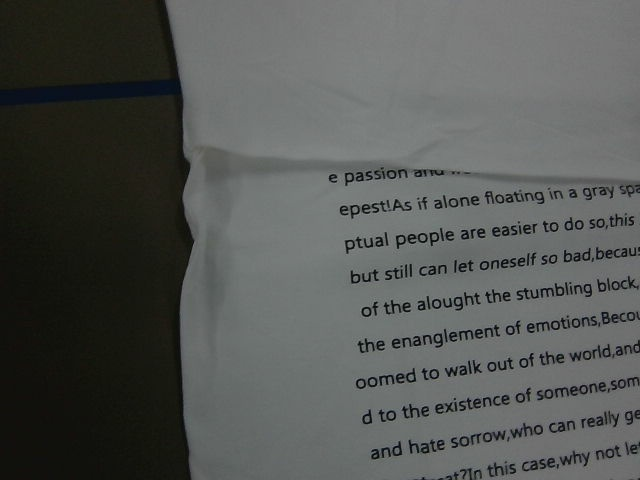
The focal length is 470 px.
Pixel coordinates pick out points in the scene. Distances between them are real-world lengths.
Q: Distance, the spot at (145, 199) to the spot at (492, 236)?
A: 22.1 centimeters
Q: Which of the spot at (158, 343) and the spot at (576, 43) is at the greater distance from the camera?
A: the spot at (576, 43)
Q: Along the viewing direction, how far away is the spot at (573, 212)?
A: 31.5 centimeters
